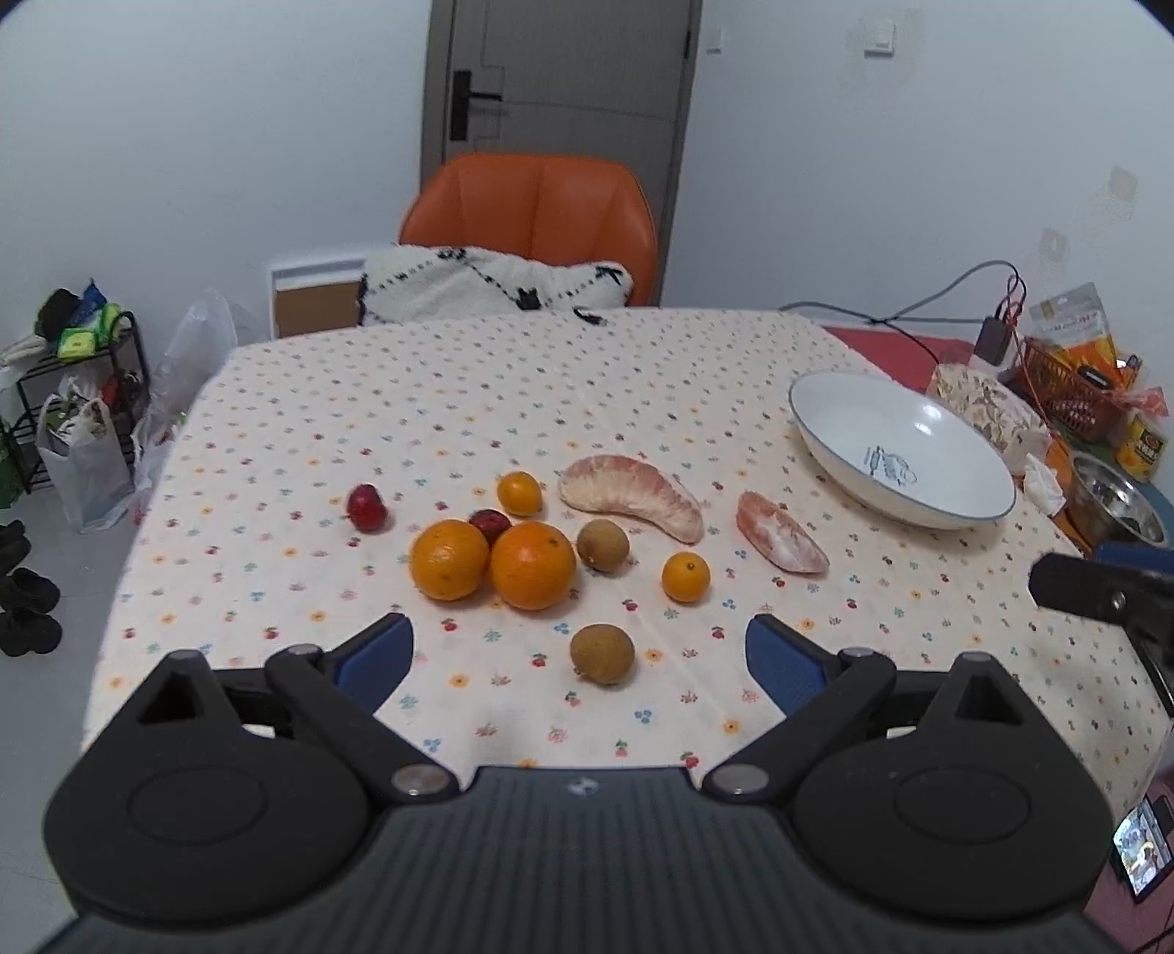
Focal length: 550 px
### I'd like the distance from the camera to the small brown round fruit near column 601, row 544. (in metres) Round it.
0.28 m

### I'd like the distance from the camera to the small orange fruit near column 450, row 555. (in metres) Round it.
0.25 m

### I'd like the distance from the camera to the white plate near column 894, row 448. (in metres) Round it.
0.42 m

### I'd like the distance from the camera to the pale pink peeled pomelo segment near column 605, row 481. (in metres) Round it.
0.33 m

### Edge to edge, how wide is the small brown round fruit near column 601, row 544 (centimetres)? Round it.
3 cm

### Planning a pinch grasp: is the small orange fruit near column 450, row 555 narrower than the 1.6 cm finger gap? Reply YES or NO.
NO

